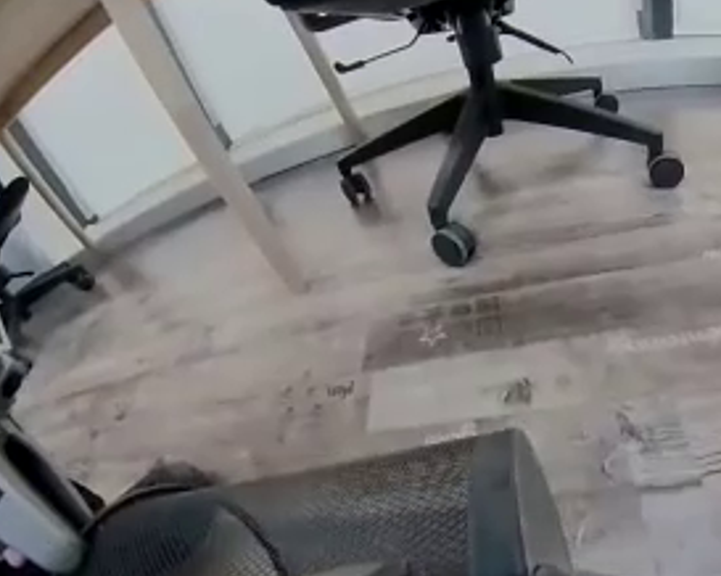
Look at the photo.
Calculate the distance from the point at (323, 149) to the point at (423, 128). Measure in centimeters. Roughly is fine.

~54cm

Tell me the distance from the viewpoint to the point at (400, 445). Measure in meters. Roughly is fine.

~0.41m

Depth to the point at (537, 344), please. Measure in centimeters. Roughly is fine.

~43cm

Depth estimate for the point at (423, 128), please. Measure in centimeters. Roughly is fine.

~80cm

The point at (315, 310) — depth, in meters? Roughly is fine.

~0.67m

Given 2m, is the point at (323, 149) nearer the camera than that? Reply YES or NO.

YES

